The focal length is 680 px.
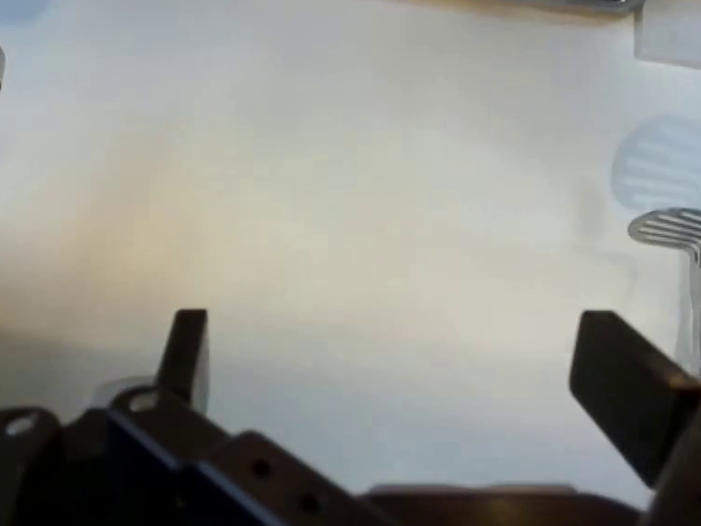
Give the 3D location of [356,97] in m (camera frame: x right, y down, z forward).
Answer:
(0.006, -0.222, 0.918)

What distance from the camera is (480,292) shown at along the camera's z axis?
864 mm

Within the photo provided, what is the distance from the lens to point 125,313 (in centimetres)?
78.4

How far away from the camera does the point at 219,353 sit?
2.579ft

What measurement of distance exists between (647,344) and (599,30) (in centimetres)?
96.9

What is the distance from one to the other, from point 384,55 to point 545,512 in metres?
0.903

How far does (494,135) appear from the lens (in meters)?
0.933

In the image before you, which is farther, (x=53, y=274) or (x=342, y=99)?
(x=342, y=99)

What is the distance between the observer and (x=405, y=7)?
97.0 cm

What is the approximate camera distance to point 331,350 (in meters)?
0.810

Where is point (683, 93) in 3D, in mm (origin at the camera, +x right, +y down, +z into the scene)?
(449, -232, 997)

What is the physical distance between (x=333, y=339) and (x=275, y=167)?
236 mm

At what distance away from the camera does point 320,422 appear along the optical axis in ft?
2.547

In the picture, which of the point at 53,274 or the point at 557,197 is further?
the point at 557,197

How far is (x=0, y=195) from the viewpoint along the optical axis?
2.632ft

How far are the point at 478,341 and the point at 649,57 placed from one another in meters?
0.477

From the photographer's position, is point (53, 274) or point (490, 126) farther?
point (490, 126)

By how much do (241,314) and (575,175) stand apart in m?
0.474

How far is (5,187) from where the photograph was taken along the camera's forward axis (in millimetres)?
806

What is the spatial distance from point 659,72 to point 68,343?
864 millimetres

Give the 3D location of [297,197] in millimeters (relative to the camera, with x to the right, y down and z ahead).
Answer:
(-68, -83, 865)
